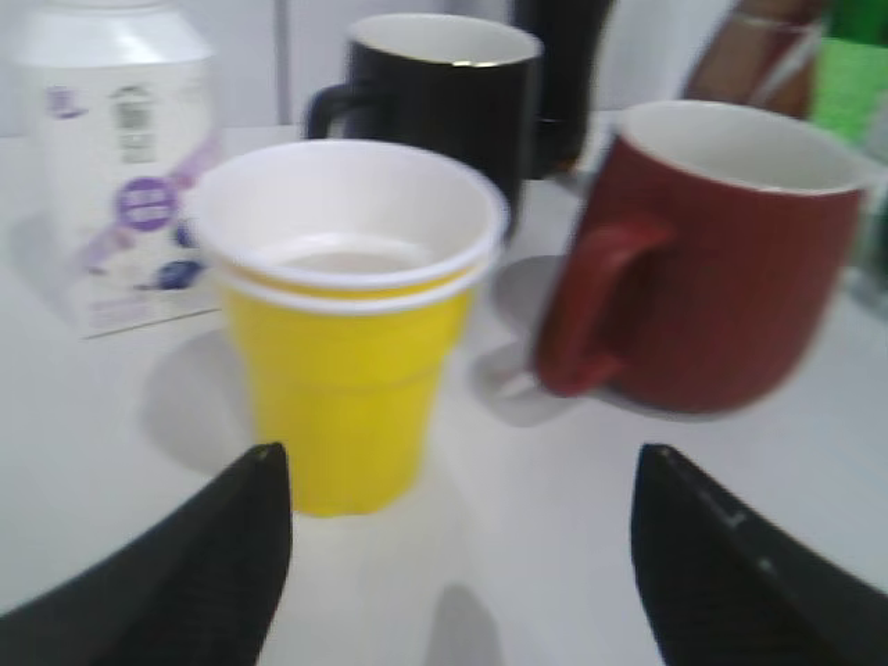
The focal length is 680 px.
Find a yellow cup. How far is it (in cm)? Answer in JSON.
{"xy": [343, 350], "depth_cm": 14.1}
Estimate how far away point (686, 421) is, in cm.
23.1
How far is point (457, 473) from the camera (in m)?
0.202
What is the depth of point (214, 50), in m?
0.399
